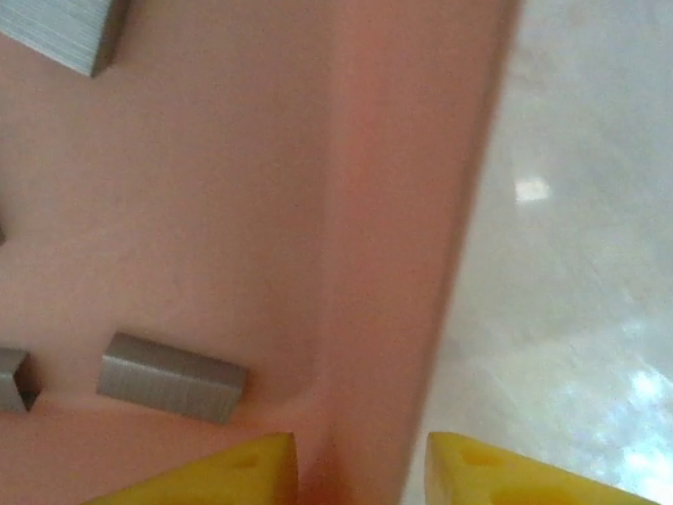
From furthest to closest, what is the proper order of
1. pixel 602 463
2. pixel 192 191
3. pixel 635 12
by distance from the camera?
pixel 602 463, pixel 192 191, pixel 635 12

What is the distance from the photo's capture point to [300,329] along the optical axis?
0.101 metres

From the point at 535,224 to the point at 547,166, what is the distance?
0.034ft

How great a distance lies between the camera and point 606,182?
7.9 cm

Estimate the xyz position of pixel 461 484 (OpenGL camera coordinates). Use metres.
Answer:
(0.017, -0.031, -0.069)

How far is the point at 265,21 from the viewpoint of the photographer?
0.076 metres

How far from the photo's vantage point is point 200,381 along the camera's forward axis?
0.100 meters

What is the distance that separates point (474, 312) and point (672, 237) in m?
0.035

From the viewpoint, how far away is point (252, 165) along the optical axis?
8.6 centimetres

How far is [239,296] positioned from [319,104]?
0.039 meters

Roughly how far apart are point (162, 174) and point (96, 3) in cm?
2.7

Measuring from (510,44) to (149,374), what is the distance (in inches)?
3.32

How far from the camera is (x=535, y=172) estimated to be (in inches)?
3.11

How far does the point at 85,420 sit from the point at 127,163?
58 millimetres

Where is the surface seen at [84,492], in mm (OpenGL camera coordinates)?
(-49, -47, -101)

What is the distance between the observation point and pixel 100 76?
79mm

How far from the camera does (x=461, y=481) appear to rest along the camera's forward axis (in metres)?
0.069

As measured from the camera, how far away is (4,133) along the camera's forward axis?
0.275ft

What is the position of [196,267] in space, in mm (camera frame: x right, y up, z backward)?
(-25, -3, -95)

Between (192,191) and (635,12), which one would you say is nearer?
(635,12)

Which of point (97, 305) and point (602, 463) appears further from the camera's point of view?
point (602, 463)

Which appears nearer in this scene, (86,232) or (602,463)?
(86,232)

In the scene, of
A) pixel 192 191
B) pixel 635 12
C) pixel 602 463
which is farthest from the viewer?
pixel 602 463
